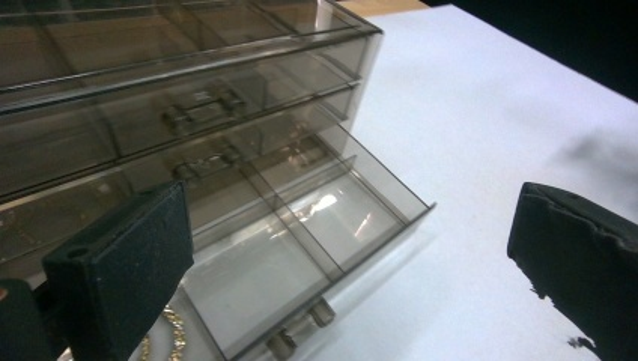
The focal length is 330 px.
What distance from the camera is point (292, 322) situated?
15.8 cm

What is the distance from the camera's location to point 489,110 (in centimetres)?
37.5

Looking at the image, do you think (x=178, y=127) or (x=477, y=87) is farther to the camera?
(x=477, y=87)

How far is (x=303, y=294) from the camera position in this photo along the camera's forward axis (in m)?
0.185

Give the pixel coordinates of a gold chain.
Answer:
(176,331)

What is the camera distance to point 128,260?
0.205 feet

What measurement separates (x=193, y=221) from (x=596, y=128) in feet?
1.546

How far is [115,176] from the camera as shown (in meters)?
0.137

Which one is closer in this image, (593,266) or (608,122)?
(593,266)

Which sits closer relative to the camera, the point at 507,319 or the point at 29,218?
the point at 29,218

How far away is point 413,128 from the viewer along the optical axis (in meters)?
0.320

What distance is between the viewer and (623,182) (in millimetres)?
332

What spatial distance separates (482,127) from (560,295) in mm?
317

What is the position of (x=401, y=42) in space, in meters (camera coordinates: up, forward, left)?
(0.191, 0.451, -0.113)

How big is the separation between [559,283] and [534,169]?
0.297 m

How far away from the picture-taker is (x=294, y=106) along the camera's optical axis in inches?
7.31

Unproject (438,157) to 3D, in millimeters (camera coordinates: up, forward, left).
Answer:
(22, 298, -109)

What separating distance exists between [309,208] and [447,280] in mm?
103
